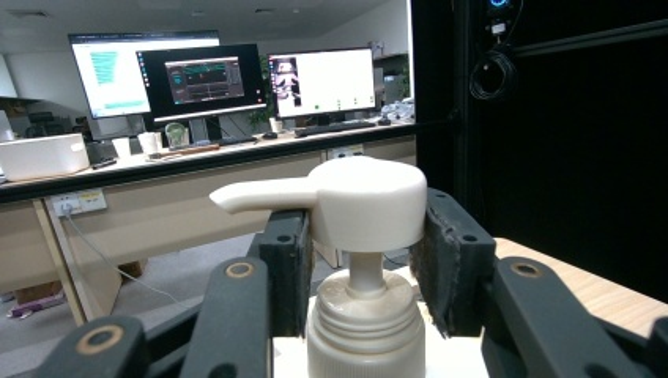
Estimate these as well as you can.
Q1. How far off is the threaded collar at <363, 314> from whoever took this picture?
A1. Its depth is about 0.3 ft.

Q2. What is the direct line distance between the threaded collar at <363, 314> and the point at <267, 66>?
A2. I'd say 6.2 ft.

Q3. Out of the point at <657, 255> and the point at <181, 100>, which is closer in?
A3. It looks like the point at <657, 255> is nearer.

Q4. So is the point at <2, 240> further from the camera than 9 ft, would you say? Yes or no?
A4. no

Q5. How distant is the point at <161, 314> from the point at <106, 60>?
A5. Best guess: 9.5 ft.

